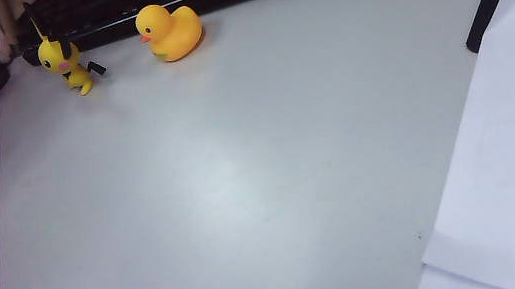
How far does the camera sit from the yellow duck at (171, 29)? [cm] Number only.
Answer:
36.2
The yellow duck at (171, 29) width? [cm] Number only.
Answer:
4.5
